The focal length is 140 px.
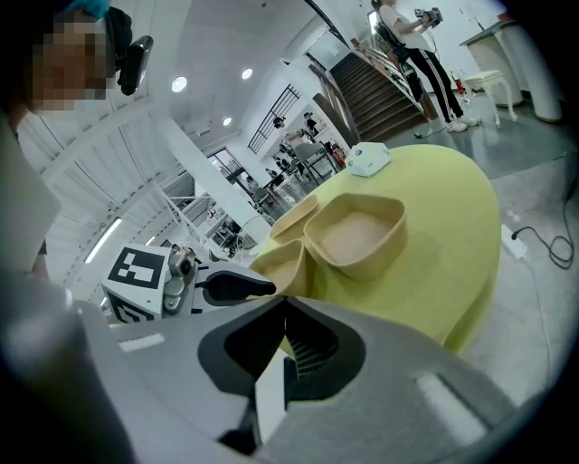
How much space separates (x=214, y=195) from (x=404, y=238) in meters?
1.896

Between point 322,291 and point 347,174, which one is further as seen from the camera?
point 347,174

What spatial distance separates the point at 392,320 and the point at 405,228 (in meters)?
0.097

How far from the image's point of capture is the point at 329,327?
6.1 cm

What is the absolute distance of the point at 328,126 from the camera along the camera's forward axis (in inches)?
80.30

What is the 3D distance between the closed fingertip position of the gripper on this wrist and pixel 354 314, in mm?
60

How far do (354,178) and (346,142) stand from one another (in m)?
2.311

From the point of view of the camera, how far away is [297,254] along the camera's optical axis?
0.884ft

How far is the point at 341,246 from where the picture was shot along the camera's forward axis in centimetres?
21.7

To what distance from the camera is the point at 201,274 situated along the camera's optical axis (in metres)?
0.162

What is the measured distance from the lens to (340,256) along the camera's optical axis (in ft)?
0.667

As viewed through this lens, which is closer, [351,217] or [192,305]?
[192,305]

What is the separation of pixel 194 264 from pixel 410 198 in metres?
0.340

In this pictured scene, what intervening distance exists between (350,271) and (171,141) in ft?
7.831

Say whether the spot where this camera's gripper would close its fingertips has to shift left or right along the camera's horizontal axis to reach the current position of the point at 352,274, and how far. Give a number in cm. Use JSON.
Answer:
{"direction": "right", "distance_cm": 8.2}

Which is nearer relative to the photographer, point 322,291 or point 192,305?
point 192,305

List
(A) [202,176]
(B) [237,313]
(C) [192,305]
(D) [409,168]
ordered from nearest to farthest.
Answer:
1. (B) [237,313]
2. (C) [192,305]
3. (D) [409,168]
4. (A) [202,176]

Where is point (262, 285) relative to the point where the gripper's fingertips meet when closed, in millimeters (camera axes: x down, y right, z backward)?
(23, -26, -71)

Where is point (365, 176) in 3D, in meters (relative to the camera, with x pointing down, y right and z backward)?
(-0.145, 0.215, -0.329)

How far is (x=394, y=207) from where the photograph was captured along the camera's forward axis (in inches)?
5.79

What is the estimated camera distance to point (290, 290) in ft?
0.584

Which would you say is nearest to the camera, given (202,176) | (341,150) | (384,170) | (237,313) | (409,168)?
(237,313)

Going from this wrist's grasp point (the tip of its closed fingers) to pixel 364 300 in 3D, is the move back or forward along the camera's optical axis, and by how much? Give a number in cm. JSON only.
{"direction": "forward", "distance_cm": 2.3}

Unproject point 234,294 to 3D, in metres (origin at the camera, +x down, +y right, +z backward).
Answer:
(0.097, -0.078, -0.186)

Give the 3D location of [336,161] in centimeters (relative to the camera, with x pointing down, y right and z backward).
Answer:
(-128.4, 94.5, -236.0)

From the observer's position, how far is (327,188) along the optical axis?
485 millimetres

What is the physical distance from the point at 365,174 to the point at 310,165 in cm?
225.4
